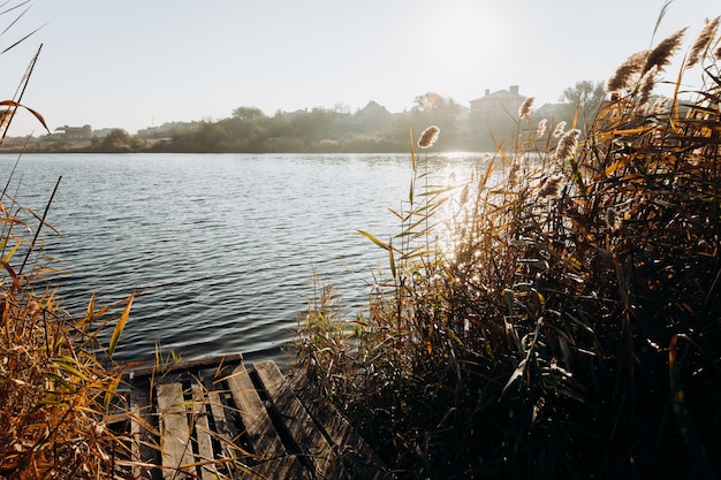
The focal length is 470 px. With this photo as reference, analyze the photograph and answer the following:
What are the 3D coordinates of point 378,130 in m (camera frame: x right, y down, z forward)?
(2.98, -18.27, 79.06)

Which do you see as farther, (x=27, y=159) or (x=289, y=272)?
(x=27, y=159)

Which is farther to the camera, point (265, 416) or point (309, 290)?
point (309, 290)

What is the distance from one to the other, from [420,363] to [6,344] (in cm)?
230

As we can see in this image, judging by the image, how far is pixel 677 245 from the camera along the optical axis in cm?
217

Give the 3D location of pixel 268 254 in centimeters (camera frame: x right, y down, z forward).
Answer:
(-222, 36, 1145)

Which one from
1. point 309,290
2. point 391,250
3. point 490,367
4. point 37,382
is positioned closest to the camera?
point 37,382

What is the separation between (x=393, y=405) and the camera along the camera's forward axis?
353 cm

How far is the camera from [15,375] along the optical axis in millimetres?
2012

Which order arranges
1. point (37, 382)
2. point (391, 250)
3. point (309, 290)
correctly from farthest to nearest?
point (309, 290) → point (391, 250) → point (37, 382)

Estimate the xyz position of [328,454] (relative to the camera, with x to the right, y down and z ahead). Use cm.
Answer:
(-21, 142, 315)

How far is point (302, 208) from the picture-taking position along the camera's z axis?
18.5 m

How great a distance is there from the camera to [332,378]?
169 inches

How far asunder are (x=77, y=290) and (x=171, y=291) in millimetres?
1653

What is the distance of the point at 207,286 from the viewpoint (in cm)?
897

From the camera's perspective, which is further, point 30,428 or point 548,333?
point 548,333

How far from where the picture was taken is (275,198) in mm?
21250

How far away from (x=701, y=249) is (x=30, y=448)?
9.61 ft

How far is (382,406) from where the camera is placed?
11.7 ft

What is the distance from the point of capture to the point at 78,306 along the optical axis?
7684 millimetres

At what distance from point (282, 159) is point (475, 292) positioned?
49.9 metres

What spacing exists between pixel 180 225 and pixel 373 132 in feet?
186

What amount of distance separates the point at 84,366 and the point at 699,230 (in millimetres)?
2843
